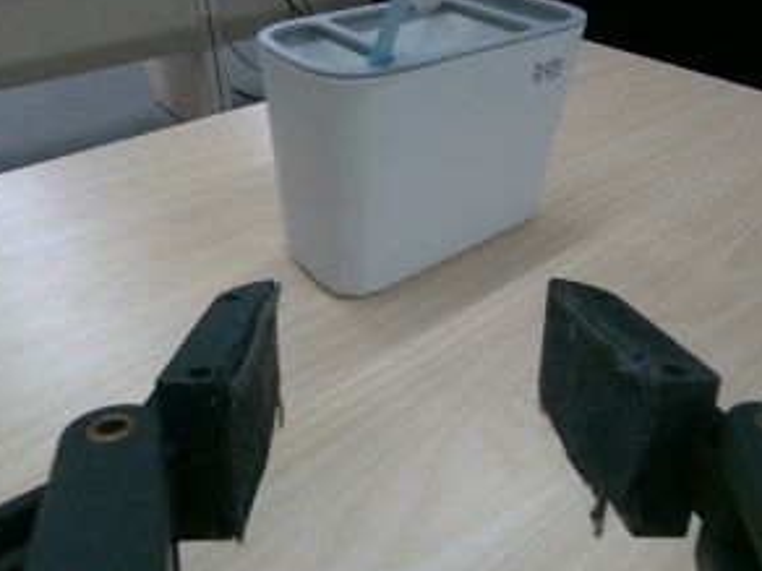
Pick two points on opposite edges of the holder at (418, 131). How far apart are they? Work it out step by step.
Actual size: about 14.2 cm
Opposite edges: (272, 148), (562, 106)
Apparent size = sqrt((562 - 272)^2 + (148 - 106)^2) = 293 px
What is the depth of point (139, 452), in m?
0.063
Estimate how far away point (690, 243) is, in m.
0.318
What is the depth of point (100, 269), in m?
0.293
